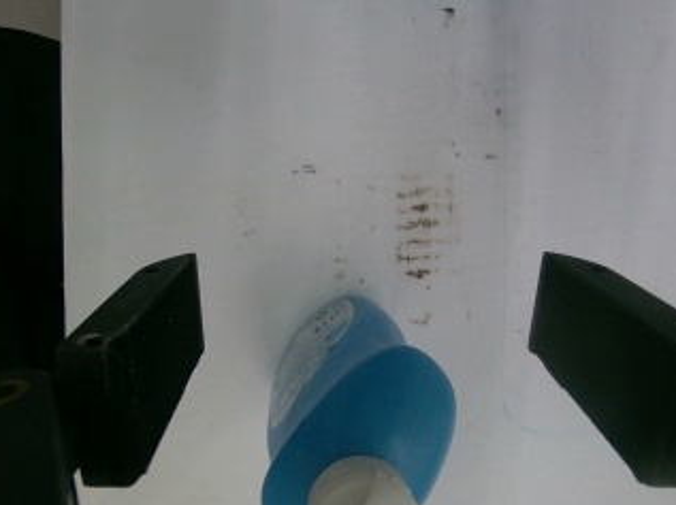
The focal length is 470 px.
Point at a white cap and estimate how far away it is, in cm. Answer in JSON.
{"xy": [359, 484], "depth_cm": 13.1}
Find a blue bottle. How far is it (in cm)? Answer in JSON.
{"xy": [363, 401], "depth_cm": 15.9}
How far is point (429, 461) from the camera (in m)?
0.158
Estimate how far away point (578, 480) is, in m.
0.334
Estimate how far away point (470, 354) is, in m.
0.326
